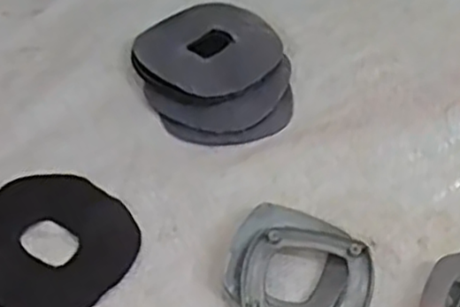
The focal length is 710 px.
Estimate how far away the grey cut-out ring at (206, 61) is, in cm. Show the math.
Edges: (131, 51), (283, 51)
Physical span ≈ 9.1 cm
Apparent span = 283 − 131 = 152 px
Depth = focal length × physical span / apparent span = 710 × 9.1 / 152 = 42.5 cm
